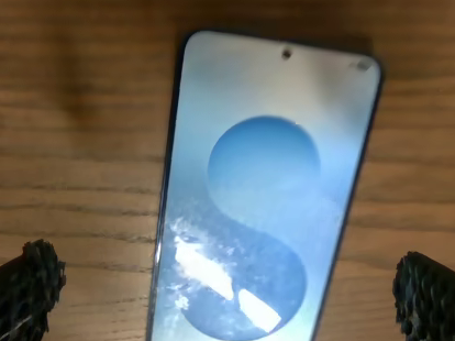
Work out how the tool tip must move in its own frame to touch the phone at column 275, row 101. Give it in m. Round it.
You'd move 0.02 m to the right, 0.03 m up and 0.06 m forward.
